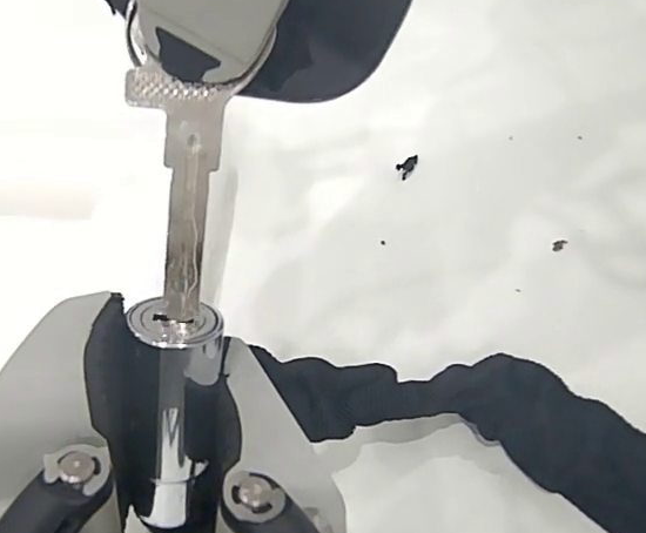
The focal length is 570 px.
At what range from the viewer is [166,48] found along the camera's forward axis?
0.093m

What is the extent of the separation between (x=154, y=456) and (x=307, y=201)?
0.200 m

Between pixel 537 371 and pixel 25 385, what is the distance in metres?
0.179

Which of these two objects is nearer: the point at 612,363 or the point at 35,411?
the point at 35,411

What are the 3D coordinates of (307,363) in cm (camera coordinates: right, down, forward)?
(-0.5, 3.7, 21.8)

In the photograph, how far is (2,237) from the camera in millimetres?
226

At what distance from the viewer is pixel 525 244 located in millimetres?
267

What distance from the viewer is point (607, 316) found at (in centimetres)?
24.8

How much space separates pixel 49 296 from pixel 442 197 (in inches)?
7.10

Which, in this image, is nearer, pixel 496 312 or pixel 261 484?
pixel 261 484

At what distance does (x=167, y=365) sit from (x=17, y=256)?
0.167 metres

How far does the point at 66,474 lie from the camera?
69 mm

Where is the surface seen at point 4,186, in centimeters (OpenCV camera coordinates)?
(-14.9, -4.1, 24.7)

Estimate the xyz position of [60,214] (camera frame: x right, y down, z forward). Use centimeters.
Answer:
(-11.6, -2.6, 24.0)

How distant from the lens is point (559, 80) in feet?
1.075

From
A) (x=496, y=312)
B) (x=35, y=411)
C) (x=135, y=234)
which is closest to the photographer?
(x=35, y=411)

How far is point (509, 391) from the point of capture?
207 mm

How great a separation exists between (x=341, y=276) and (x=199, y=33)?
17.1 cm

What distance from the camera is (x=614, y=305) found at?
0.821 ft

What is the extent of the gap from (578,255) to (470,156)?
68 millimetres

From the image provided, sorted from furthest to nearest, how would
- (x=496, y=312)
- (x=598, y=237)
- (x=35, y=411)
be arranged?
(x=598, y=237) → (x=496, y=312) → (x=35, y=411)

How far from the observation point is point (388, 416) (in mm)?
213
